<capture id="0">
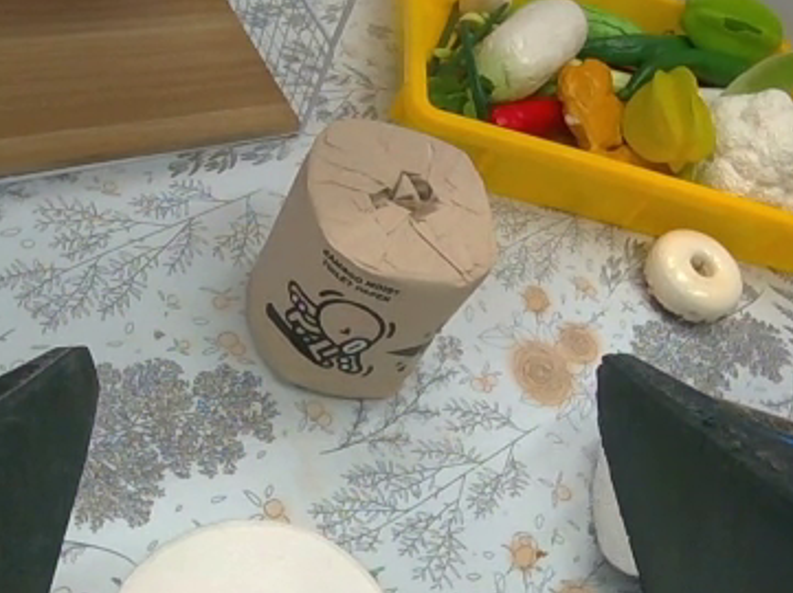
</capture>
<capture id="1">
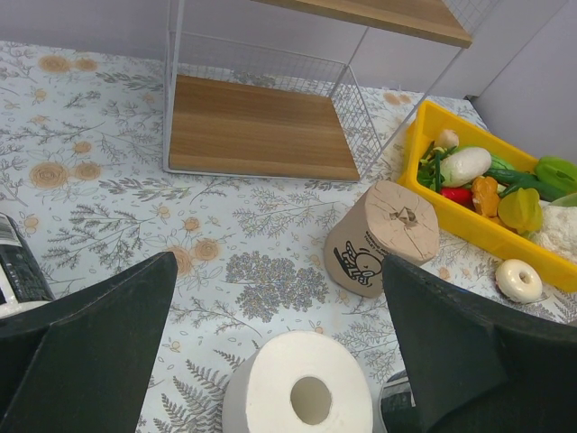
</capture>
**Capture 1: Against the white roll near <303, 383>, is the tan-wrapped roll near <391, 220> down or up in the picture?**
Up

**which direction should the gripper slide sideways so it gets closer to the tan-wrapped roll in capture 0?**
Right

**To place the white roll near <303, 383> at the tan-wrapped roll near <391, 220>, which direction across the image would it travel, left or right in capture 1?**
Right

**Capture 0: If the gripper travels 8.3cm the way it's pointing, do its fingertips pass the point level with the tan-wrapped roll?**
Nope

